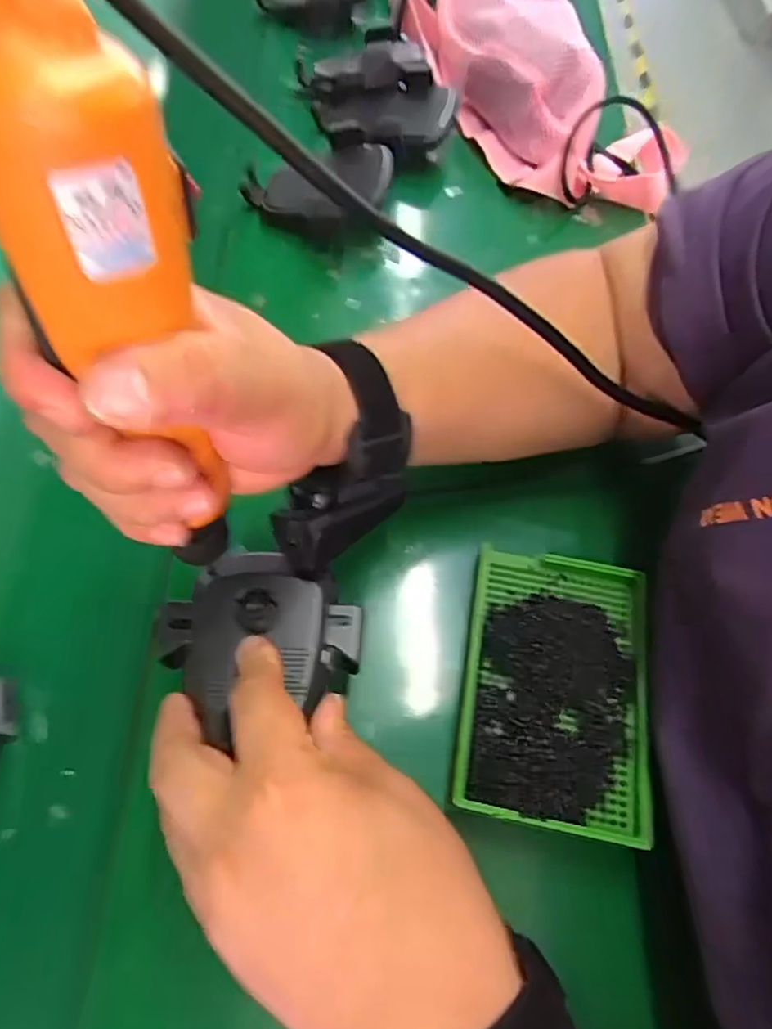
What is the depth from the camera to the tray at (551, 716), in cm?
32.5
